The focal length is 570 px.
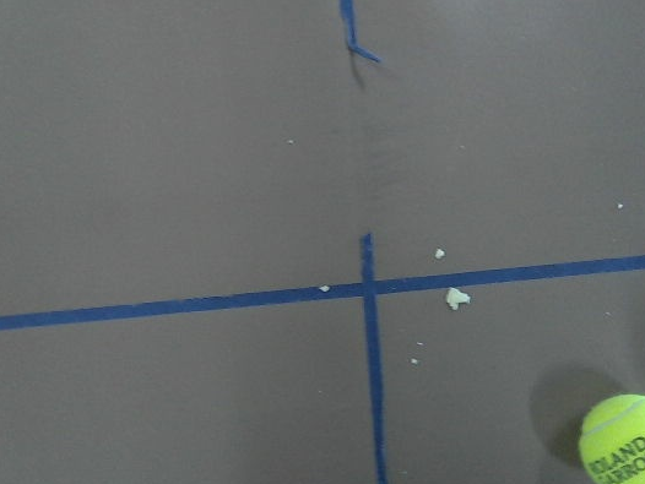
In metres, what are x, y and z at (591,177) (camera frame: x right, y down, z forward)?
(0.194, -0.047, 0.411)

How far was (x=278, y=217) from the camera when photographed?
0.406m

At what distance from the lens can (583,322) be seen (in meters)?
0.404

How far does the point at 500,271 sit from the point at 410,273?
0.065 m

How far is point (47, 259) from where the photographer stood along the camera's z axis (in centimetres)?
40.2

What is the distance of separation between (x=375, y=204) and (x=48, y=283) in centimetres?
23.7

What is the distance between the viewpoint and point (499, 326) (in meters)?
0.403

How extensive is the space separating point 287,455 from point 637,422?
0.228 meters

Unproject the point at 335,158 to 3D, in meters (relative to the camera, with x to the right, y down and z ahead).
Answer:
(0.009, -0.060, 0.410)

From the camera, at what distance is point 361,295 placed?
40.3 centimetres

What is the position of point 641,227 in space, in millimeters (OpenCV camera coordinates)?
(230, -11, 409)

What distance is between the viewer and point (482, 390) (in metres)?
0.399

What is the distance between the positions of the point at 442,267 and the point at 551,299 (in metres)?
0.081

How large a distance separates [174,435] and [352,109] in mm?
262

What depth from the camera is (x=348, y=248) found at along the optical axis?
1.330ft

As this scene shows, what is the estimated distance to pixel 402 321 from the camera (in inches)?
15.83

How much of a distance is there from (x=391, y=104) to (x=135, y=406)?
280 millimetres

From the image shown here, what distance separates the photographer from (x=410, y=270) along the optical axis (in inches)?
15.93
